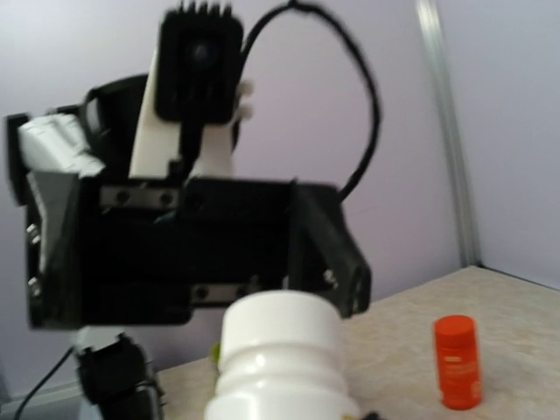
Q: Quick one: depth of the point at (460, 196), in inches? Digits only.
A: 38.3
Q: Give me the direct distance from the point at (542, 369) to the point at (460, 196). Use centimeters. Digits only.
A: 51.7
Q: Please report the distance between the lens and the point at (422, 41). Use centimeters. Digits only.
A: 93.0
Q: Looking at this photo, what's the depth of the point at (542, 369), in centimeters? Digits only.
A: 52.2
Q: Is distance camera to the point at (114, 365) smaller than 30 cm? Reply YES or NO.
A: NO
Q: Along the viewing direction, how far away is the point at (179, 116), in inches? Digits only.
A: 7.3
